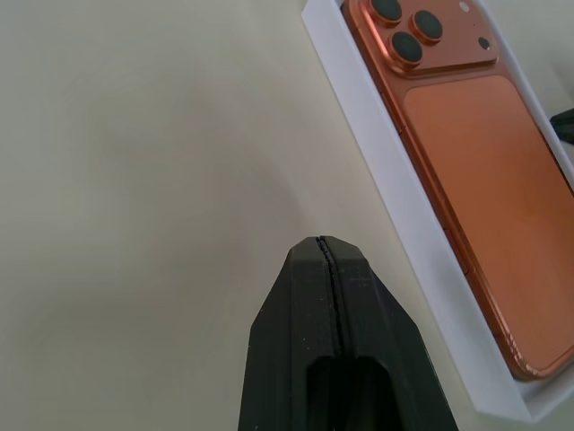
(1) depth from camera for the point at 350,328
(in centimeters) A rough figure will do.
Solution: Around 6 centimeters.
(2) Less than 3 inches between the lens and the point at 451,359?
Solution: Nope
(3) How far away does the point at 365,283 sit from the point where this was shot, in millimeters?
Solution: The point at 365,283 sits about 70 millimeters away.
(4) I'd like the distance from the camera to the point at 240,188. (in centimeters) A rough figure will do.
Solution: Roughly 12 centimeters.
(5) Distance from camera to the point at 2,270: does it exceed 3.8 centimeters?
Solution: Yep
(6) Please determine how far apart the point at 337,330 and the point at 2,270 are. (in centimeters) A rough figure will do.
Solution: I get 9 centimeters.
